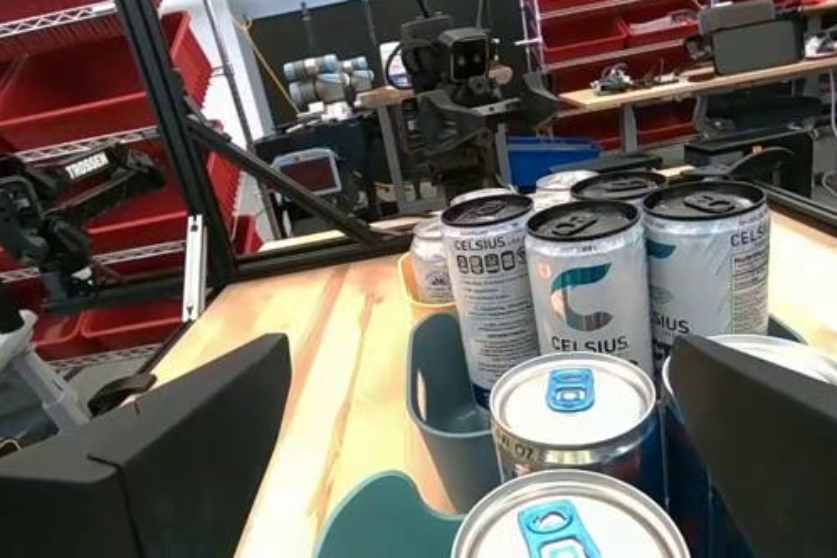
depth at the blue-tabbed soda can at x=572, y=404 - 17.4 cm.
side shift to align with the blue-tabbed soda can at x=572, y=404 - Right: 3.5 cm.
required vertical end effector shift to the blue-tabbed soda can at x=572, y=404, wrist frame - Down: 4.9 cm.
